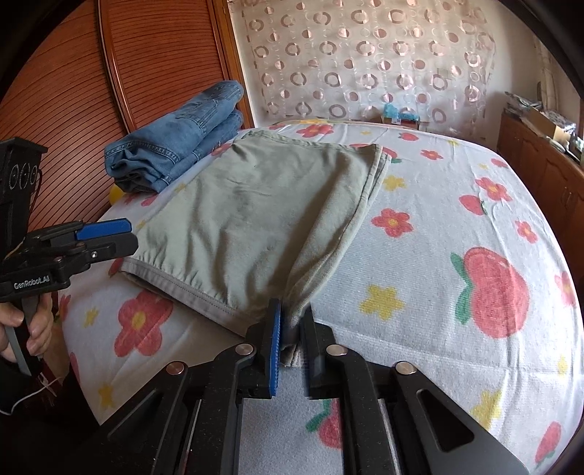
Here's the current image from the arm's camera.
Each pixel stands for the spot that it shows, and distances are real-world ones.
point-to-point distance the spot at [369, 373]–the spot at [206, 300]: 11.9 cm.
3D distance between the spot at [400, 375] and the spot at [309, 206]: 16.3 cm.
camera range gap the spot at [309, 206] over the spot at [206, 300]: 5.2 cm.
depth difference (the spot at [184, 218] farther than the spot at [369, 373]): 15.0 cm.
